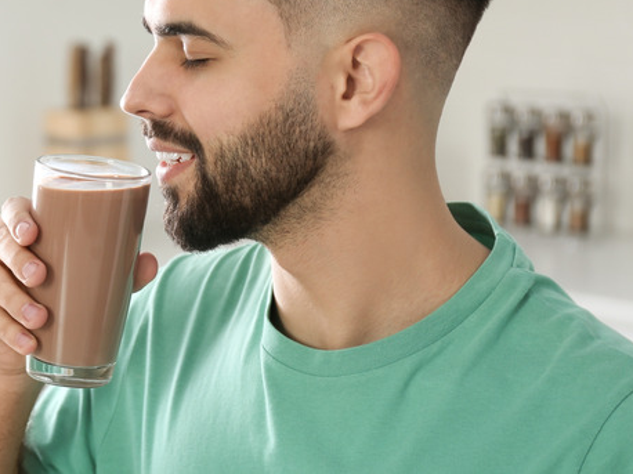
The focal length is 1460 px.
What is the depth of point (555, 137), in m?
3.230
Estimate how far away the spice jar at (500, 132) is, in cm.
331.2
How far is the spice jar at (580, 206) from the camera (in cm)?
325.0
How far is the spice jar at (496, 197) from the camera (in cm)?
335.9
